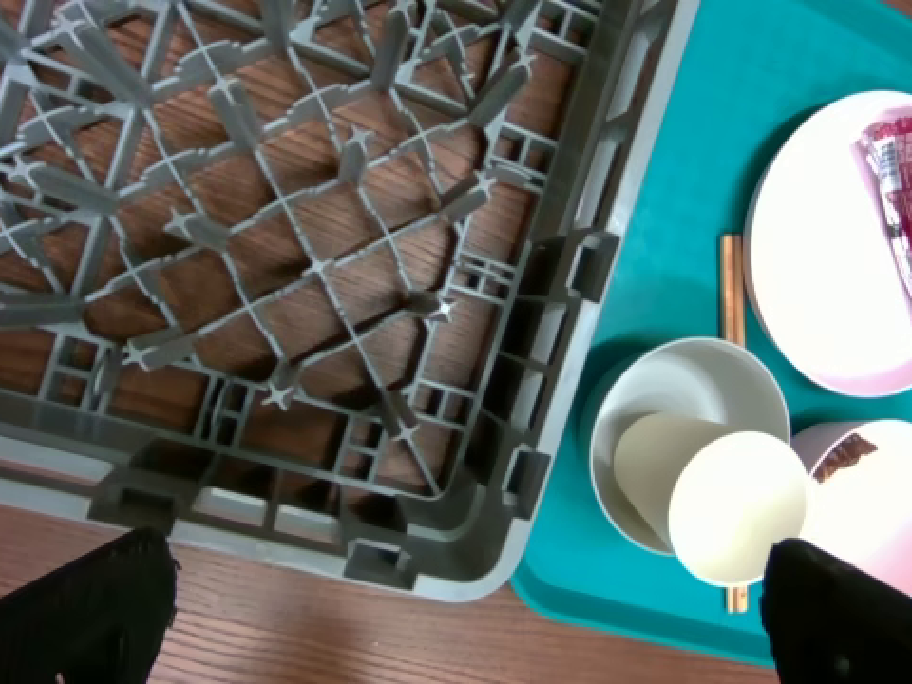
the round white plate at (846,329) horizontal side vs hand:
right
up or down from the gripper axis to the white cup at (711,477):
down
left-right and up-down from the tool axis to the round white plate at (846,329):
right: 0.241 m, down: 0.093 m
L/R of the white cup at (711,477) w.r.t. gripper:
right
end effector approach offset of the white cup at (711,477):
0.161 m
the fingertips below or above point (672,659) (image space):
above
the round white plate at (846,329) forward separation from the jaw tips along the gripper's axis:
0.288 m
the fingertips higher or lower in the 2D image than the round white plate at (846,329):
lower
